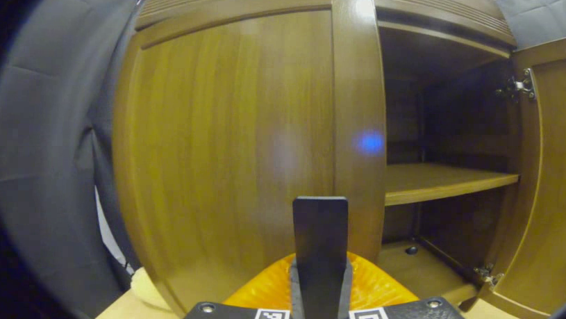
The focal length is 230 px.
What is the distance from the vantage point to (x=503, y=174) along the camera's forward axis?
0.23m

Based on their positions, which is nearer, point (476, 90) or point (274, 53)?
point (274, 53)

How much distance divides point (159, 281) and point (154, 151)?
0.674 feet

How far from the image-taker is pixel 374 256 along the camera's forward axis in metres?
0.14

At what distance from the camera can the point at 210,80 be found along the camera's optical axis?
0.18 meters

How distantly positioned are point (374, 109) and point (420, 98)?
1.781ft

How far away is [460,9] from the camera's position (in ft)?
0.57

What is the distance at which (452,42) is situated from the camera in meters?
0.20

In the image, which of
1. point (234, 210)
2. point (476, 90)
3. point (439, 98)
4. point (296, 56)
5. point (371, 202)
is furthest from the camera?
point (439, 98)

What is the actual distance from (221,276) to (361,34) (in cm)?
28.7

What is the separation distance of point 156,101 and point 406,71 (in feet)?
1.49

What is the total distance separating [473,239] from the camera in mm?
303

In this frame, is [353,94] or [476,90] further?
[476,90]

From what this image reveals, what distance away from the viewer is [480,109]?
0.949 ft

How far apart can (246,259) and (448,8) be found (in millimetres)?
444

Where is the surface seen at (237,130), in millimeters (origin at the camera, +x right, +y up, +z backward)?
(-39, 28, -187)

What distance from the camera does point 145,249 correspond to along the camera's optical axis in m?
0.22

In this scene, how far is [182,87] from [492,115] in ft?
1.56

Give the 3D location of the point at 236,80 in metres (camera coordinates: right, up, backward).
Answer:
(-0.043, 0.077, -0.182)

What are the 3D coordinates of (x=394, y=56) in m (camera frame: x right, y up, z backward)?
(0.183, 0.198, -0.304)

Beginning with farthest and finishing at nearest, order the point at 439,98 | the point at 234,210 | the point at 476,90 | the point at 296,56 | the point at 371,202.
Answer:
the point at 439,98
the point at 476,90
the point at 234,210
the point at 296,56
the point at 371,202

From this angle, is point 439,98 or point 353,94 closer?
point 353,94

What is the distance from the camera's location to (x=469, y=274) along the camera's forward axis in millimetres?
281
